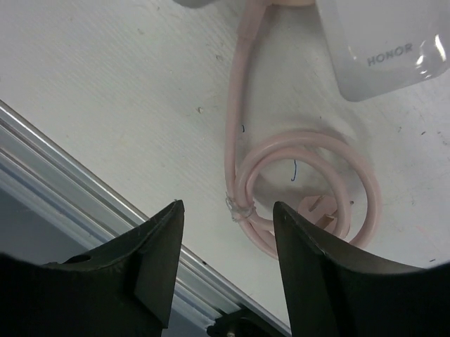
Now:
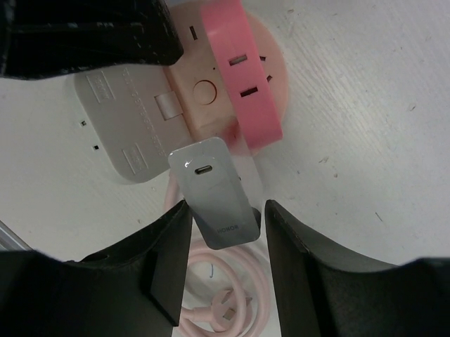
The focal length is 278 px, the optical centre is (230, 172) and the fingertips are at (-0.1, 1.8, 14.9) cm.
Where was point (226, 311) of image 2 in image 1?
[319, 218]
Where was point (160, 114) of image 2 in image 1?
out of view
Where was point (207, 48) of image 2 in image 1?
out of view
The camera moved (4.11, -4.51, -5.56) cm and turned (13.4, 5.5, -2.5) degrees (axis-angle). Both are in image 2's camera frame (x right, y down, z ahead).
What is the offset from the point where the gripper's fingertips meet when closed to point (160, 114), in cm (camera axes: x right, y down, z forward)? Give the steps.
Match in image 1: out of view, so can't triangulate
Depth ≈ 15.6 cm
Right of the camera = (x - centre x) * depth / focal length = (160 - 230) * 15.6 / 278 = -3.9 cm
Down from the camera = (y - centre y) * depth / focal length = (114 - 172) * 15.6 / 278 = -3.3 cm
From the fingertips = (right, down, depth) - fingertips = (-3.9, -3.3, 15.6) - (-0.1, 1.8, 14.9) = (-3.8, -5.1, 0.7) cm
Would the fingertips close on that exact spot? no
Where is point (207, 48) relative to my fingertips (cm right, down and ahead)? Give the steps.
Match in image 1: out of view, so can't triangulate
Depth ≈ 15.9 cm
Right of the camera = (x - centre x) * depth / focal length = (207 - 230) * 15.9 / 278 = -1.3 cm
Down from the camera = (y - centre y) * depth / focal length = (48 - 172) * 15.9 / 278 = -7.1 cm
From the fingertips = (right, down, depth) - fingertips = (-1.3, -7.1, 15.9) - (-0.1, 1.8, 14.9) = (-1.2, -8.9, 1.0) cm
Would the fingertips close on that exact spot? no
